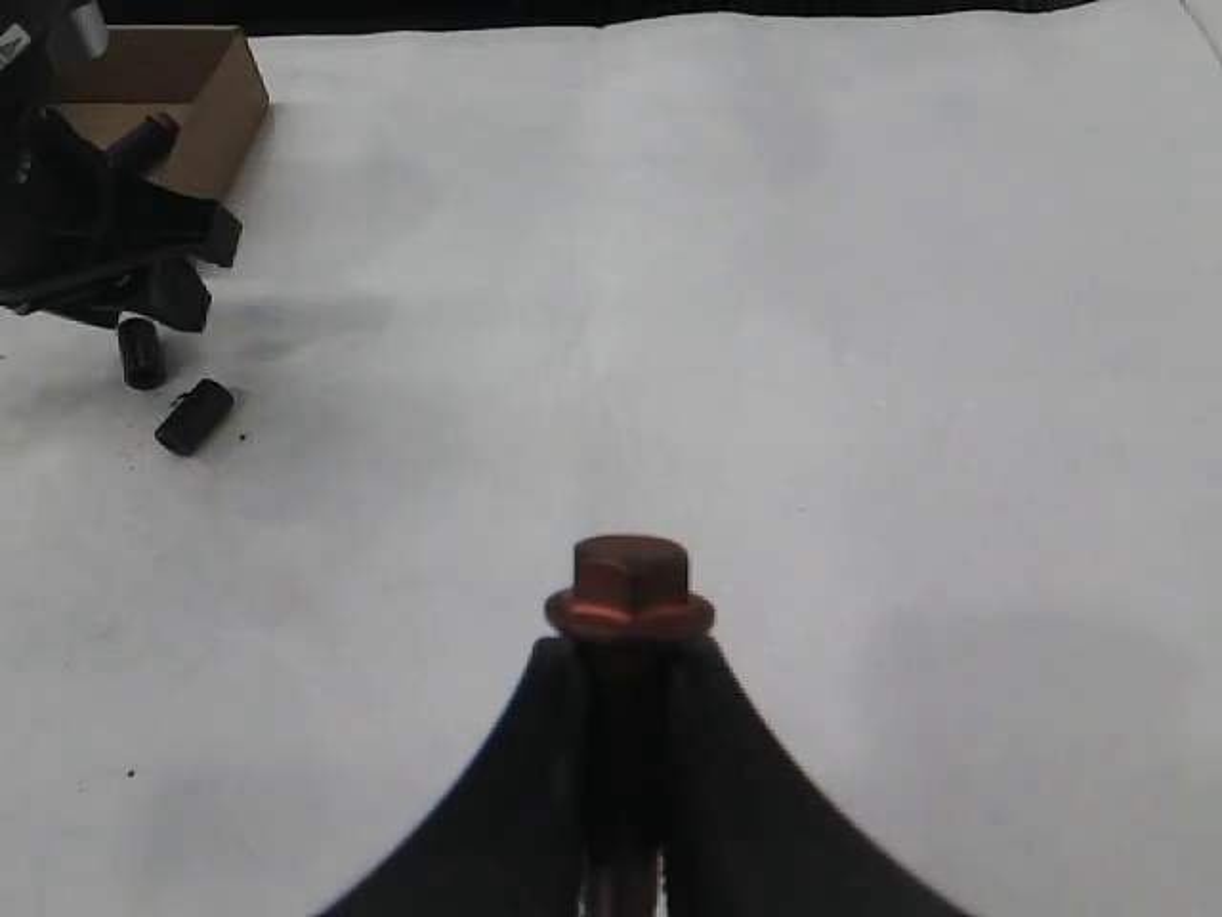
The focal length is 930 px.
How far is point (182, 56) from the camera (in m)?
0.565
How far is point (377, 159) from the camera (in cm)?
55.4
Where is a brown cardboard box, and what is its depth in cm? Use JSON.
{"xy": [142, 85], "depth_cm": 58.3}
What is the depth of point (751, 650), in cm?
36.9
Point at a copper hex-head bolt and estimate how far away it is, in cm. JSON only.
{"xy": [631, 593], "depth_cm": 10.2}
